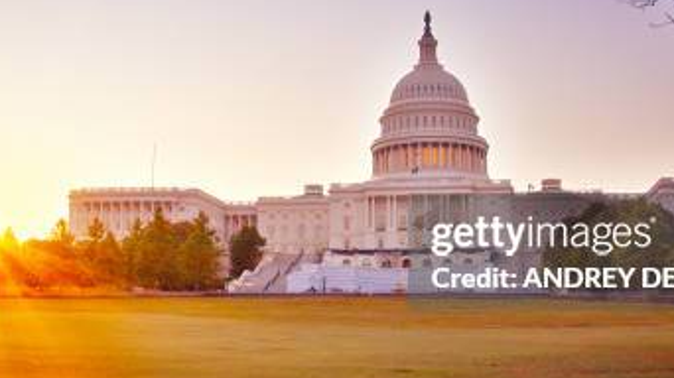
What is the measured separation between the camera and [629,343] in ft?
102

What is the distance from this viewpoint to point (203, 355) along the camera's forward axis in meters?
24.1

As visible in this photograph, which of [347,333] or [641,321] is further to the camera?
[641,321]

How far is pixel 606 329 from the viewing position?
136 feet

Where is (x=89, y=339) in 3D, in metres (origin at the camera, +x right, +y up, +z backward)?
(-7.61, -4.63, -29.05)

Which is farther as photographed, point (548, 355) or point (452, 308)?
point (452, 308)

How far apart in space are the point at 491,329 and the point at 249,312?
1889 cm

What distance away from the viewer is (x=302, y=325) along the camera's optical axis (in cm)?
4096

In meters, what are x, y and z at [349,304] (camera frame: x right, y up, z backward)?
(0.90, -8.38, -69.56)

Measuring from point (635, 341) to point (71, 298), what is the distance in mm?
48405

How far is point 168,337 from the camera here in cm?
3058

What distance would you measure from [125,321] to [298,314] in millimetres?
15321

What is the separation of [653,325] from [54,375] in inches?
1313

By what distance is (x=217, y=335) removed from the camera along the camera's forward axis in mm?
32324

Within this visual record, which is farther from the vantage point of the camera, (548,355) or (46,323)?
(46,323)

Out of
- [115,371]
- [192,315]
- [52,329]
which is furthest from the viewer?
[192,315]

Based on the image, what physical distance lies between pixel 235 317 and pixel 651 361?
26675 millimetres

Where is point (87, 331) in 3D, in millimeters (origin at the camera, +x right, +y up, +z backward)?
(-8658, -4950, -32766)

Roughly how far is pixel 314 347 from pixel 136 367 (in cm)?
782

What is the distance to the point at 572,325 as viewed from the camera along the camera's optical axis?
146 ft

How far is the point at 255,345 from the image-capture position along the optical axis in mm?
28033

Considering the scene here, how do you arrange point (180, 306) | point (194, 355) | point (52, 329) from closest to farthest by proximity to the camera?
point (194, 355), point (52, 329), point (180, 306)

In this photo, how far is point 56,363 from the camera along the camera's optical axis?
21.2m
